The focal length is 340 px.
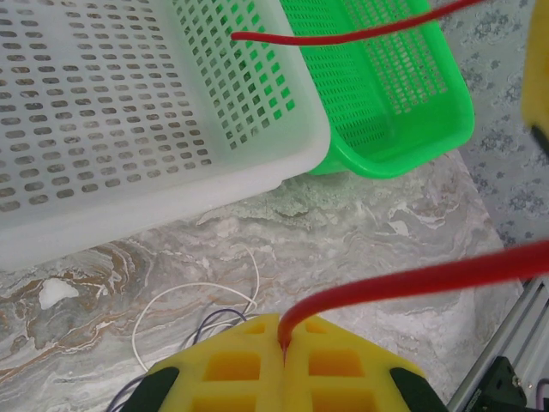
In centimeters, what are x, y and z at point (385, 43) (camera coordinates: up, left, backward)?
(21.5, -14.1, -44.0)

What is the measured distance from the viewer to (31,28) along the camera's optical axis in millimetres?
247

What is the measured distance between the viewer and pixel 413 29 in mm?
414

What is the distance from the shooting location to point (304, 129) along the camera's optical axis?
0.791 feet

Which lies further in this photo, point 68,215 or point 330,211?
point 330,211

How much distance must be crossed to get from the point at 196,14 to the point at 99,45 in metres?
0.086

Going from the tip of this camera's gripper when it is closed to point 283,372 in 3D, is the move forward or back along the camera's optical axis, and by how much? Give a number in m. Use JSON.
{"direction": "back", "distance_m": 0.030}

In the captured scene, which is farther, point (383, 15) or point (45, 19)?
point (383, 15)

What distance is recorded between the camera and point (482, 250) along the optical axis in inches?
20.15

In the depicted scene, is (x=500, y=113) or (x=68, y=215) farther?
(x=500, y=113)

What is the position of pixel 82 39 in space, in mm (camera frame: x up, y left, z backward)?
(133, 156, -265)

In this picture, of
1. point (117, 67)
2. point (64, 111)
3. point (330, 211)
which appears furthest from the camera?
point (330, 211)

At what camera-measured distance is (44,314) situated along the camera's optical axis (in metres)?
0.212

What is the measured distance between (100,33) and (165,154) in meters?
0.113

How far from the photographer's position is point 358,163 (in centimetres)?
26.3

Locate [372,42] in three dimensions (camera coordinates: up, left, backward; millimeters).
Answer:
(221, -127, -450)

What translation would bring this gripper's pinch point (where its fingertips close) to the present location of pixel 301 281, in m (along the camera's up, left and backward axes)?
(-0.036, -0.020, -0.229)

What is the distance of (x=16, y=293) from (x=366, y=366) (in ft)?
0.758

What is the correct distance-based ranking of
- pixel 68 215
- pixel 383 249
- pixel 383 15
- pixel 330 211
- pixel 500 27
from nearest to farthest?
1. pixel 68 215
2. pixel 330 211
3. pixel 383 249
4. pixel 383 15
5. pixel 500 27

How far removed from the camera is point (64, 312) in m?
0.218

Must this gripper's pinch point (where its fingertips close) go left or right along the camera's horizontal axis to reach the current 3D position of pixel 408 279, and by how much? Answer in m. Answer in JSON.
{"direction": "right", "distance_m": 0.017}

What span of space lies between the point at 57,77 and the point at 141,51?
7.4 centimetres

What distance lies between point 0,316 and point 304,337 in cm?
21.7

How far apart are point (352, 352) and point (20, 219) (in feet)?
0.763

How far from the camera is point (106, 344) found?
0.225m

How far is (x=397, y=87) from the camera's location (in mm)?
446

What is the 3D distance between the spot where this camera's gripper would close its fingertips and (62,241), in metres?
0.104
